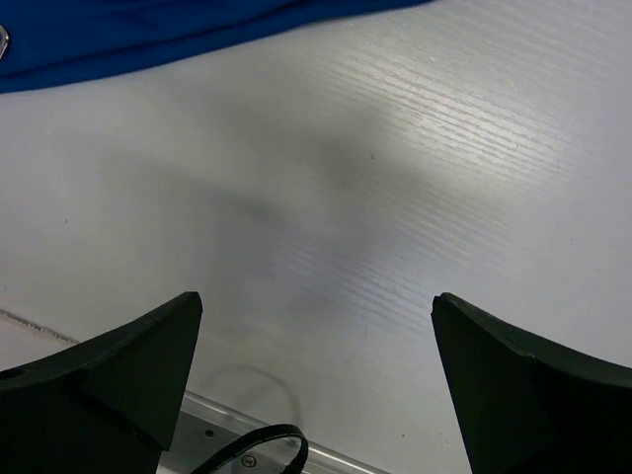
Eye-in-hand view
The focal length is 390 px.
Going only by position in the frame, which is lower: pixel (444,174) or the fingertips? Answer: The fingertips are lower in the frame.
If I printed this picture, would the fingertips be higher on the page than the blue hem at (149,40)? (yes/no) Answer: No.
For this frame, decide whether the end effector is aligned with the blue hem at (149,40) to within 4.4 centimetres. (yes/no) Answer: no
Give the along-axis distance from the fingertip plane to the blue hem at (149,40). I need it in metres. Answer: About 0.117 metres along the axis.
